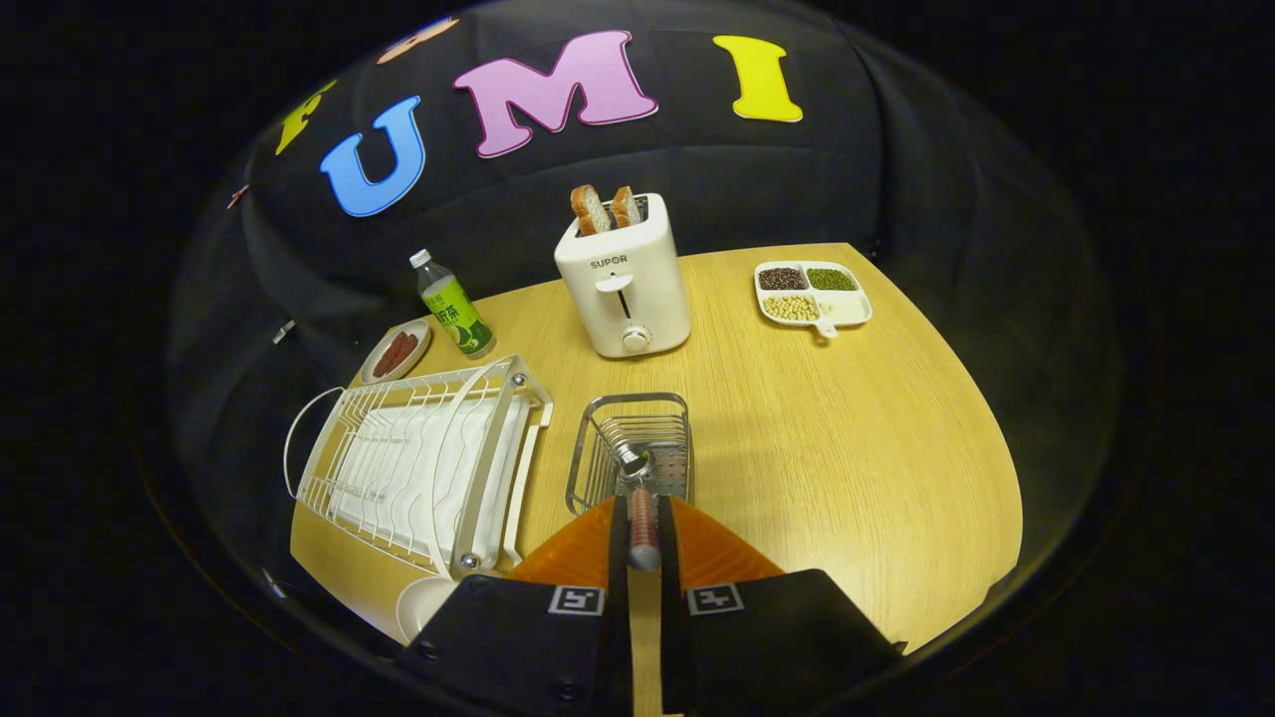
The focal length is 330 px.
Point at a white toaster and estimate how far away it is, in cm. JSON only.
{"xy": [618, 265], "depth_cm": 29.1}
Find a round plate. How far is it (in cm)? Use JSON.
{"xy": [413, 327], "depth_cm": 60.1}
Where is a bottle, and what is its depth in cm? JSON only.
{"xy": [444, 297], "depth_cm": 38.6}
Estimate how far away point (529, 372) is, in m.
0.321
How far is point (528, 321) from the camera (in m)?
0.517
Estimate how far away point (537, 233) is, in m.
0.593
